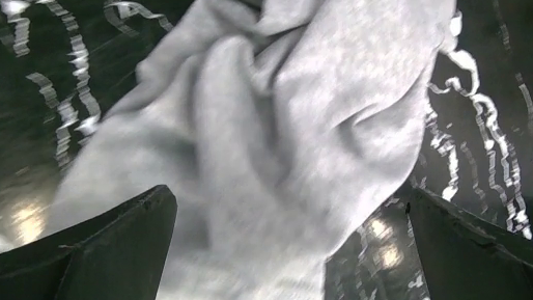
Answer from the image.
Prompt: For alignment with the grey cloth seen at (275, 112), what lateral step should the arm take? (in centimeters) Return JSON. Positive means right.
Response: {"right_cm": -1.1}

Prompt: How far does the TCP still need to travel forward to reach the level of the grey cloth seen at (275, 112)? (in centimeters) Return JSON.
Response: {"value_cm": 7.2}

